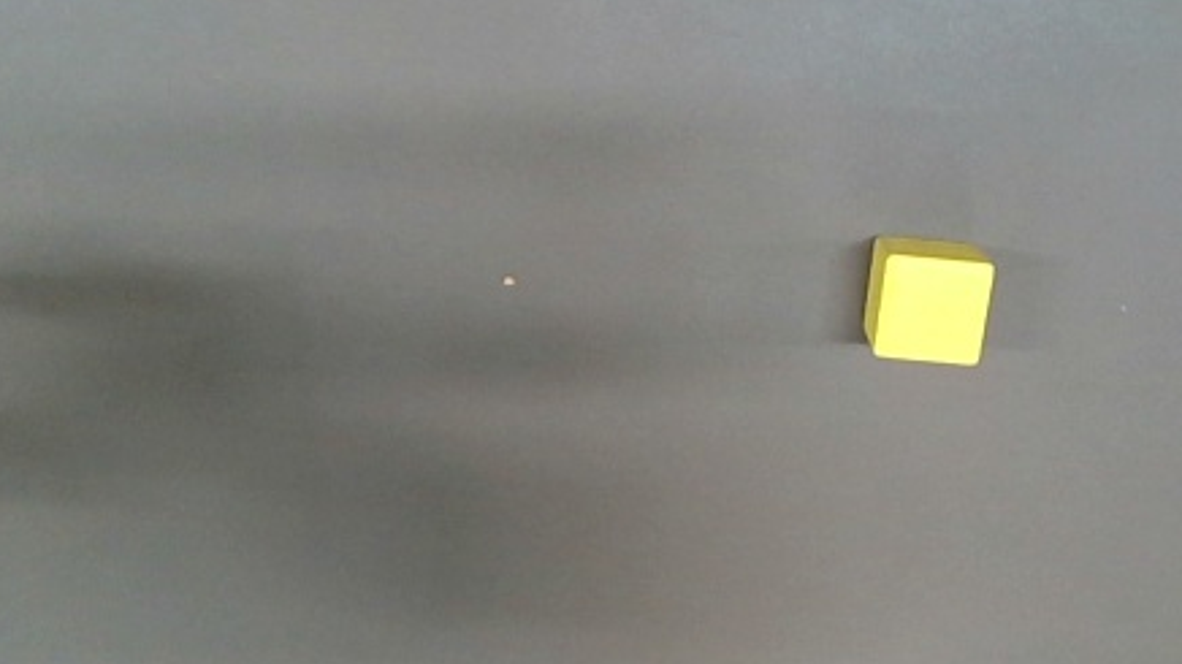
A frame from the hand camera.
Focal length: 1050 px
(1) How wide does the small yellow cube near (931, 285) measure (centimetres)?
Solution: Close to 5.4 centimetres.
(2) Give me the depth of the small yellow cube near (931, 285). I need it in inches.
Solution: The small yellow cube near (931, 285) sits about 18.8 inches away.
